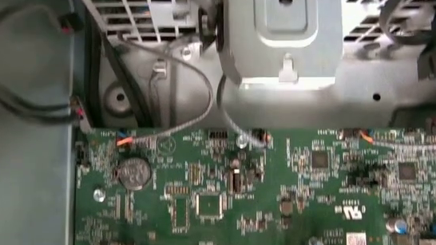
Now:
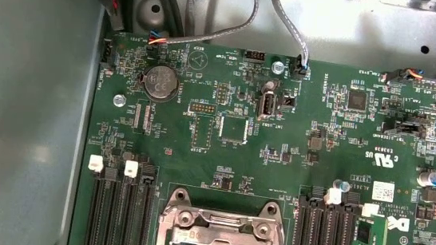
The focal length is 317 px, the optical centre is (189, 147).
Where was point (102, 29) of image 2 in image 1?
[73, 131]
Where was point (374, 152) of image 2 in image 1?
[342, 206]
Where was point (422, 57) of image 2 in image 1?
[375, 104]
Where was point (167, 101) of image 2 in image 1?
[143, 189]
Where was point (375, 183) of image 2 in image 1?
[348, 235]
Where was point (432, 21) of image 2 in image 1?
[379, 70]
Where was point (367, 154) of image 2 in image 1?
[336, 209]
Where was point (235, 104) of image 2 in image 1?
[207, 182]
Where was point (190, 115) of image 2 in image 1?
[167, 198]
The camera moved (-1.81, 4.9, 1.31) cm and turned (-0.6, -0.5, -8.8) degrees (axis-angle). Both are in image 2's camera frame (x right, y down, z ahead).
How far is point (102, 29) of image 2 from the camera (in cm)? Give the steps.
Same point in image 1: (73, 131)
Lens distortion: small
Corrected for the turn = (73, 131) rotated by (0.6, 0.5, 8.8) degrees = (80, 110)
Parallax in y = 110 - 29 = 81 px
Pixels from centre = 110 - 147 = -37 px
Depth = (focal length × move down - pixels from centre × move ahead) / parallax = (317 × 4.9 - (-37) × 1.31) / 81 = (1553.3 - (-48.47)) / 81 = 1601.77 / 81 = 19.8 cm
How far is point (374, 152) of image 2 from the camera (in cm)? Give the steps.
Same point in image 1: (342, 206)
Lens distortion: small
Corrected for the turn = (342, 206) rotated by (0.6, 0.5, 8.8) degrees = (334, 226)
Parallax in y = 226 - 152 = 74 px
Pixels from centre = 226 - 147 = 79 px
Depth = (focal length × move down - pixels from centre × move ahead) / parallax = (317 × 4.9 - 79 × 1.31) / 74 = (1553.3 - 103.49) / 74 = 1449.81 / 74 = 19.6 cm
